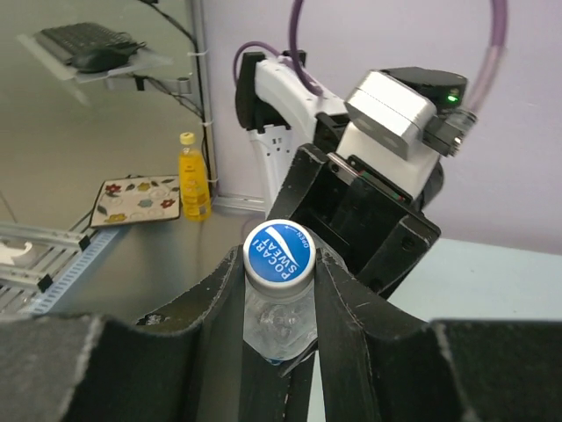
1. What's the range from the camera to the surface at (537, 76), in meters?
0.660 m or so.
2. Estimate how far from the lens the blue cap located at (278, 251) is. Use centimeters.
About 13.3 cm.
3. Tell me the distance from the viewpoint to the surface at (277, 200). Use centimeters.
About 24.3 cm.
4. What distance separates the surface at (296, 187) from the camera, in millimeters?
Close to 234 mm.
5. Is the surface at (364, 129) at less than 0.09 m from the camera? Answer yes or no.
No
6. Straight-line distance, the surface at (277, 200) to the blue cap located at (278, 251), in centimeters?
approx 11.3 cm
